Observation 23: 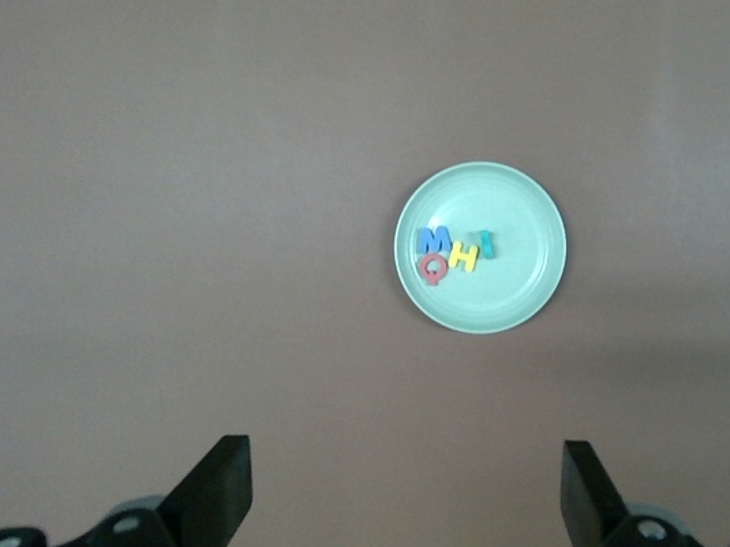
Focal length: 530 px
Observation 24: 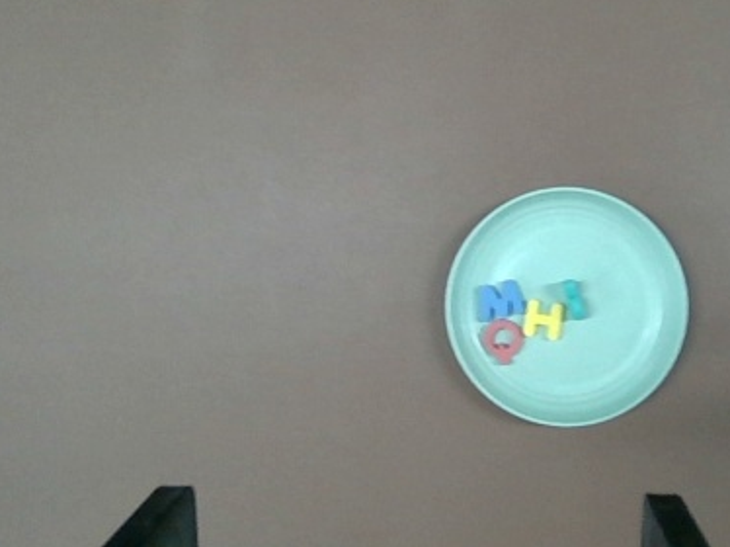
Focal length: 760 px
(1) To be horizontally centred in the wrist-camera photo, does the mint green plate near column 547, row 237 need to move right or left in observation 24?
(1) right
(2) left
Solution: 2
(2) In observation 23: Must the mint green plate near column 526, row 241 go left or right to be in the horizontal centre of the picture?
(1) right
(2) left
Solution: 2
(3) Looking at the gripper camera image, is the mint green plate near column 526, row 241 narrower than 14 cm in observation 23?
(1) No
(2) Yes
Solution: 1
